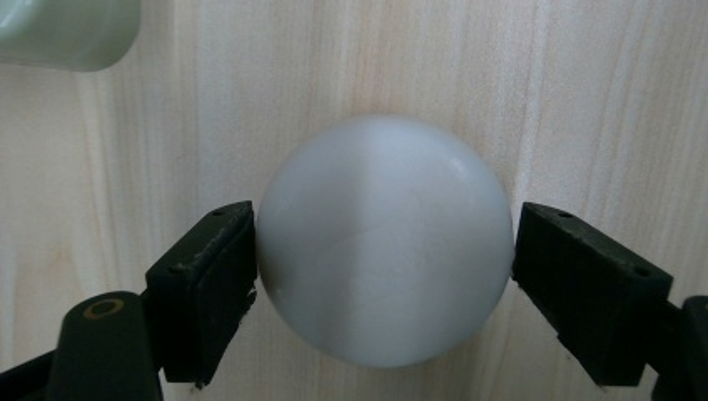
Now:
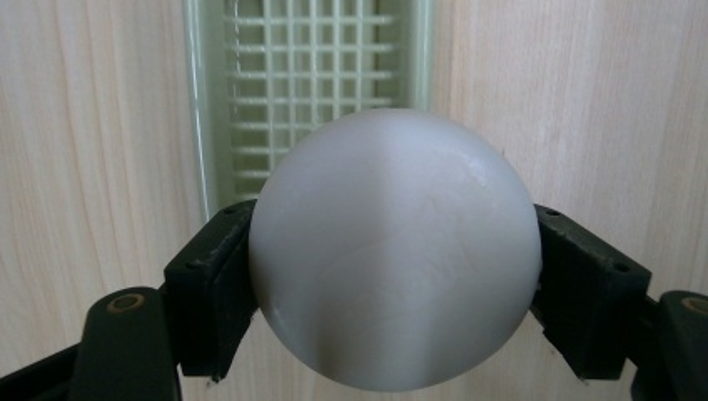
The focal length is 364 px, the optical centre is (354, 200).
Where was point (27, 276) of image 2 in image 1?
out of view
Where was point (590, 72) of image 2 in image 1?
out of view
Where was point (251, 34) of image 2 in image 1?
out of view
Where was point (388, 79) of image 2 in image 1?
out of view
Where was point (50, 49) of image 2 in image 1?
out of view
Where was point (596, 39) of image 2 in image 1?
out of view
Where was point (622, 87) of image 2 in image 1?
out of view
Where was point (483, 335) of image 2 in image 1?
moved
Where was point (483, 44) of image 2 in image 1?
out of view
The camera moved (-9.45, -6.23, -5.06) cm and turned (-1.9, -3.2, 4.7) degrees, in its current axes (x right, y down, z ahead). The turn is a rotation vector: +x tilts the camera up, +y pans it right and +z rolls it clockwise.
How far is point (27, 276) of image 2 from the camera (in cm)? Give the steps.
Match in image 1: out of view, so can't triangulate
Depth ≈ 19.5 cm
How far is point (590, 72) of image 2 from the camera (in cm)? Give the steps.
Match in image 1: out of view, so can't triangulate
Depth ≈ 14.6 cm
